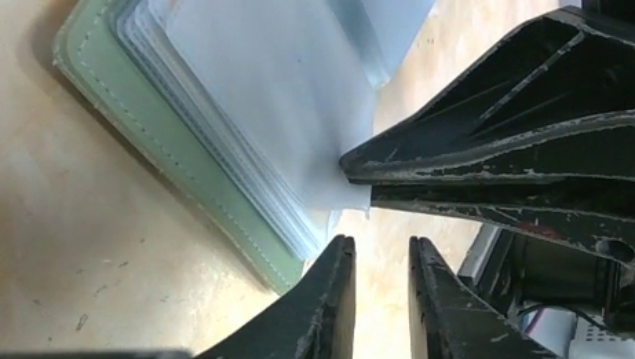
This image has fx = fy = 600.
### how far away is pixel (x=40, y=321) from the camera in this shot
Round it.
approximately 12 centimetres

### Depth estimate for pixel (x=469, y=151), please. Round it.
approximately 16 centimetres

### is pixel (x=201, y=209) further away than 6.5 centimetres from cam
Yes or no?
yes

